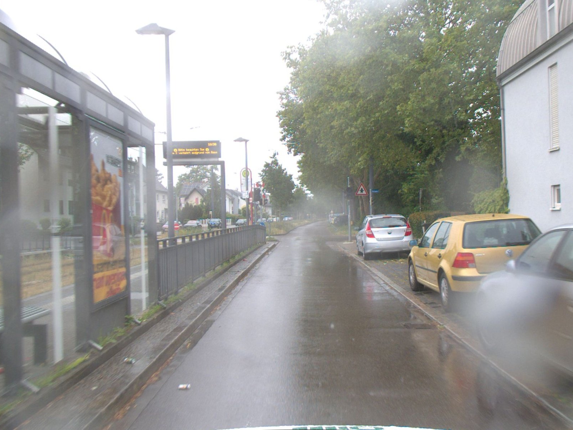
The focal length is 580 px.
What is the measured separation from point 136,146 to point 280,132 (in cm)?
4878

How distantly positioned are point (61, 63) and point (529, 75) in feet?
51.8

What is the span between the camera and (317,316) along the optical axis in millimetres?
9058

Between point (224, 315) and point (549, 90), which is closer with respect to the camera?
point (224, 315)

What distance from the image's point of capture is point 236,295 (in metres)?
11.6

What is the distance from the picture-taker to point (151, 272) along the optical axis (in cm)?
834

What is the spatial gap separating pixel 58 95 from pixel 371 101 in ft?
69.9

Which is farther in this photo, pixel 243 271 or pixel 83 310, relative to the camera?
pixel 243 271

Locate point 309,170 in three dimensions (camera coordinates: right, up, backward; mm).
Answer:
(2797, 5189, -71264)

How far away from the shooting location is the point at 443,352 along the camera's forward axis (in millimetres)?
8309

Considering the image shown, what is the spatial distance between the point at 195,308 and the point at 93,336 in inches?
149

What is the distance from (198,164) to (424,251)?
8.18 metres

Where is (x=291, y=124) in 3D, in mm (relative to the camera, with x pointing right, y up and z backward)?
(478, 7934, -53295)

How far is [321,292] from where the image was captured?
11.6m

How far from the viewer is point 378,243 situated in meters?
19.2

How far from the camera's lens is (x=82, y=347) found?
18.5ft

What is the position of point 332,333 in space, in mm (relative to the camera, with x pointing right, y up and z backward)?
(616, -1511, -7728)

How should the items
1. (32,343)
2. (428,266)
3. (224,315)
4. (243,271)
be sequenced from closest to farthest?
(32,343) → (224,315) → (428,266) → (243,271)

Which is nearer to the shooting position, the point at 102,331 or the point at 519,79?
the point at 102,331

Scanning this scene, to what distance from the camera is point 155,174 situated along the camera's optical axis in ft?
27.6

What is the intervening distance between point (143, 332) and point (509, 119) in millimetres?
15948

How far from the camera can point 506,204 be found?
1947 cm

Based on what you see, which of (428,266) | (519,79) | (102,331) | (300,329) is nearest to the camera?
(102,331)
